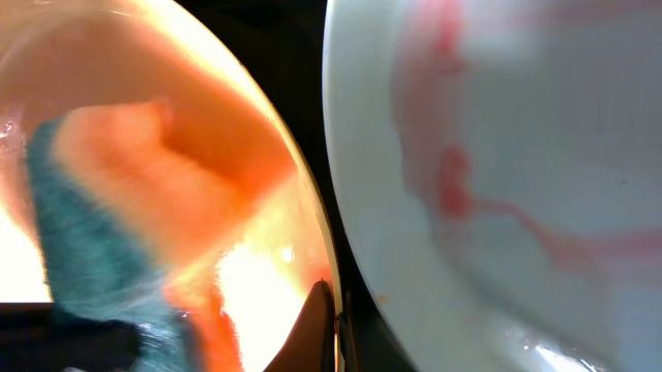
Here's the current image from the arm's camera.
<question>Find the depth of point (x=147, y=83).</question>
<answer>Looks like 12.3 centimetres.</answer>
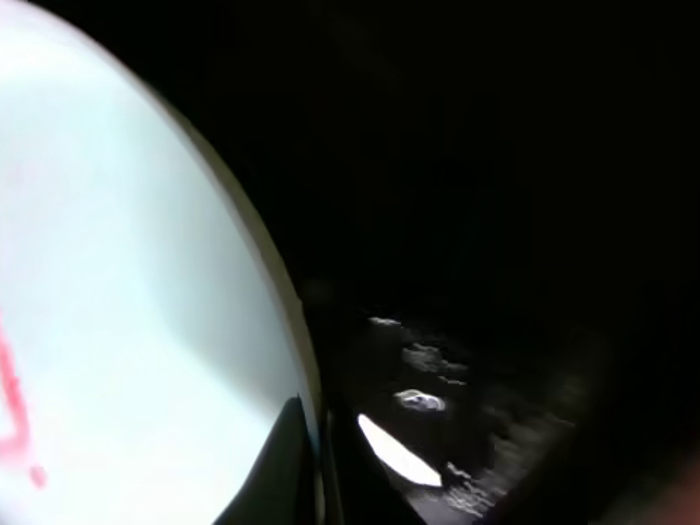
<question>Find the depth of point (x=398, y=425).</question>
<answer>Looks like 13.0 centimetres.</answer>
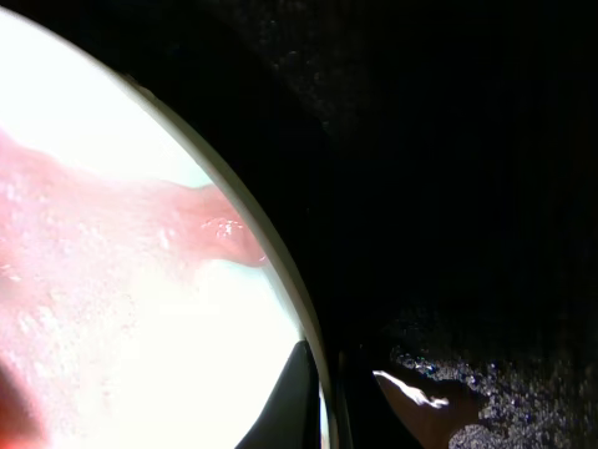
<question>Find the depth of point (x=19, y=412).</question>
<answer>Looks like 14.7 centimetres.</answer>
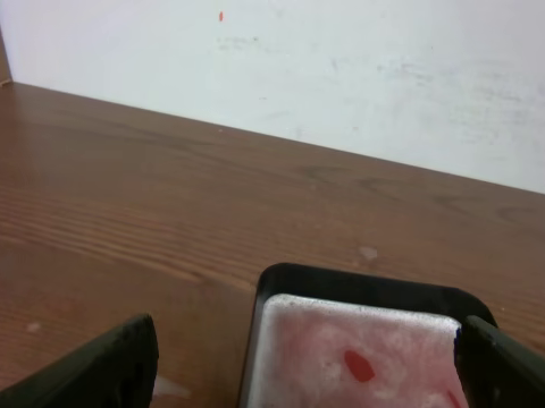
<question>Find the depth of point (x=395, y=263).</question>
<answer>Looks like 37.5 centimetres.</answer>
